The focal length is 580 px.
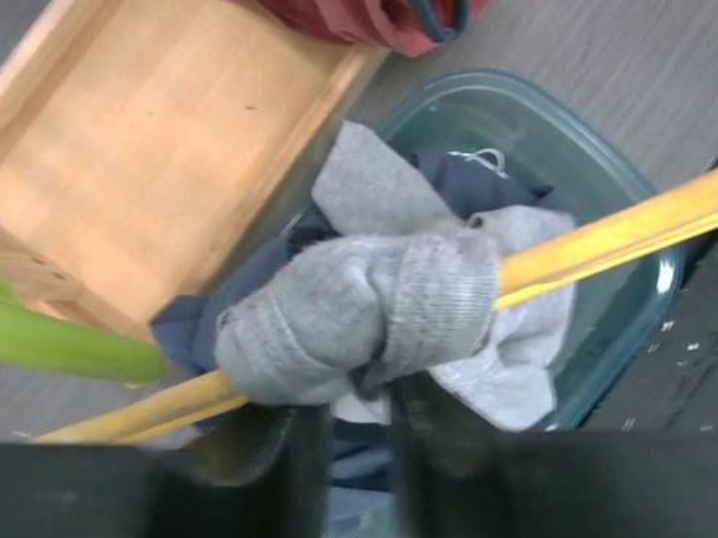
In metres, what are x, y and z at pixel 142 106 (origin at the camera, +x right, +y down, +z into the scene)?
(-0.189, -0.142, 0.509)

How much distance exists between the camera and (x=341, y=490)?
39.8cm

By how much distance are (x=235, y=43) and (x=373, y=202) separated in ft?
0.736

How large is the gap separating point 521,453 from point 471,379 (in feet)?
1.156

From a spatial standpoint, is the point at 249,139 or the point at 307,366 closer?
the point at 307,366

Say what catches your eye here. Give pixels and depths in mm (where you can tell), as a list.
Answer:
- wooden tray (151,111): 509 mm
- hanger bar (665,205)

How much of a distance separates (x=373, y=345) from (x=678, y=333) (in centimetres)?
48.7

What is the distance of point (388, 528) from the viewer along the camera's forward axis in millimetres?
423

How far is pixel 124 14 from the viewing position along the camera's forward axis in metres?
0.515

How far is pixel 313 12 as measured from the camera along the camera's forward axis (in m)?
0.483

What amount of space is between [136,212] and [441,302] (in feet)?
1.517

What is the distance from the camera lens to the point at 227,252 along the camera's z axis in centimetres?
45.4

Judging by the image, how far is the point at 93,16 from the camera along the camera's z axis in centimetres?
49.8

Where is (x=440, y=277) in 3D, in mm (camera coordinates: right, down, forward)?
(13, 1, 92)

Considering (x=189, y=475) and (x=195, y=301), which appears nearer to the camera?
(x=189, y=475)

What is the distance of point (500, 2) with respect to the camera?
520 millimetres

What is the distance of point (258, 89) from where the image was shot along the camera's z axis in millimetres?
510
